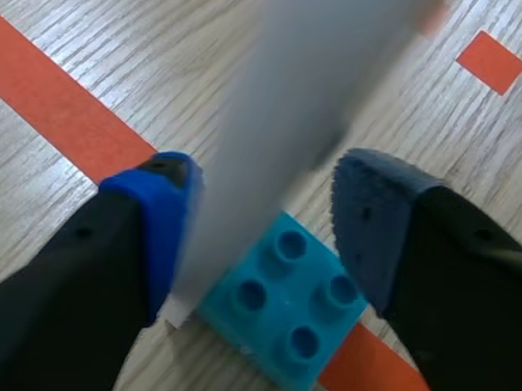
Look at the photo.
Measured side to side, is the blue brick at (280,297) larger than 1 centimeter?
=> yes
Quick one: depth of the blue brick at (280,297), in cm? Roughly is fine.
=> 13 centimeters
